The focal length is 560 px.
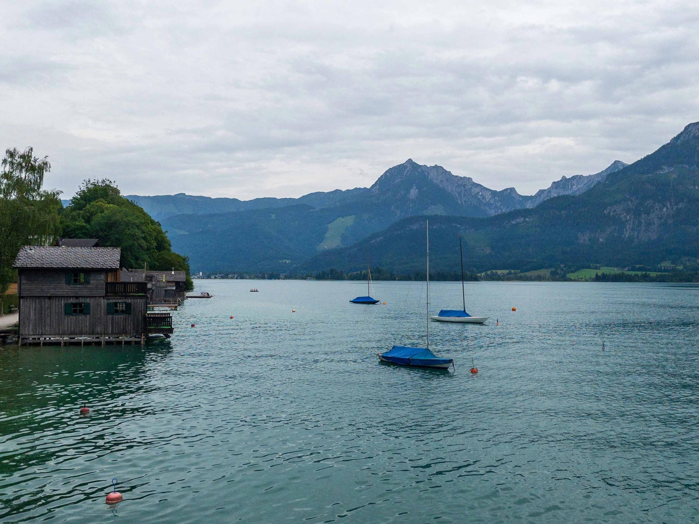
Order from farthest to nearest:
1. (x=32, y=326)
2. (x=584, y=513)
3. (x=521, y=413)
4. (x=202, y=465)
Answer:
(x=32, y=326) → (x=521, y=413) → (x=202, y=465) → (x=584, y=513)

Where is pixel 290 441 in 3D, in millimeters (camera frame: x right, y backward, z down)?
(-2965, -27848, 9025)

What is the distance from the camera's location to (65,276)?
57.2m

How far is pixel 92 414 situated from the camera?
104 ft

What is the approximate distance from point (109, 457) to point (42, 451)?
324 centimetres

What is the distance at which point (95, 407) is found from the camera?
33542 mm

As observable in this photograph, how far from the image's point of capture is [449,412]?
34488mm

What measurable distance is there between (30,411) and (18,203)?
49766 millimetres

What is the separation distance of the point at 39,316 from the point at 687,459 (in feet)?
189

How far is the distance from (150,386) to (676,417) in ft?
115

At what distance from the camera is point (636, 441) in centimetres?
2905

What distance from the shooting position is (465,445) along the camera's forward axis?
91.6ft

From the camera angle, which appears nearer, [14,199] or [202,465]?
[202,465]

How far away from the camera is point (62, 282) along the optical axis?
57.2m

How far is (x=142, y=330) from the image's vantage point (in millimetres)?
60987

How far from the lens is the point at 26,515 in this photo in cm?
1859

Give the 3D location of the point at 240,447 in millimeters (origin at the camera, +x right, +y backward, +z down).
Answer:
(-5239, -26607, 8887)

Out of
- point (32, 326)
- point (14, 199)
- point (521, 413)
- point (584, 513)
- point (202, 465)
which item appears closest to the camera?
point (584, 513)

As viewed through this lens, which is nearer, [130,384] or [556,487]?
[556,487]

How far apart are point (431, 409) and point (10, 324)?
172 ft

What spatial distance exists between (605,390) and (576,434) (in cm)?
1392

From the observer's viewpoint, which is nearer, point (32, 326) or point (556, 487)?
point (556, 487)

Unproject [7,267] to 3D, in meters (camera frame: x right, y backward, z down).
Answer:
(-44.33, -71.98, 0.70)
